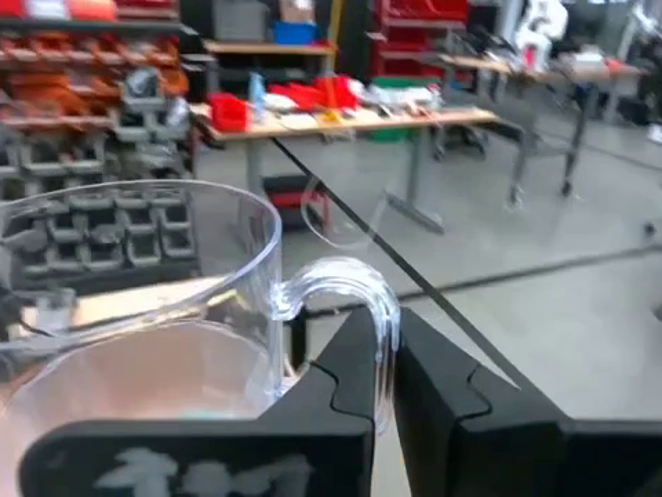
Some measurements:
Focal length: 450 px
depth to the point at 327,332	207.4 centimeters.
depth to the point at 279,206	283.0 centimeters.
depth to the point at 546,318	227.4 centimeters.
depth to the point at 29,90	187.6 centimeters.
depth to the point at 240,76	430.7 centimeters.
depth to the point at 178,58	197.6 centimeters.
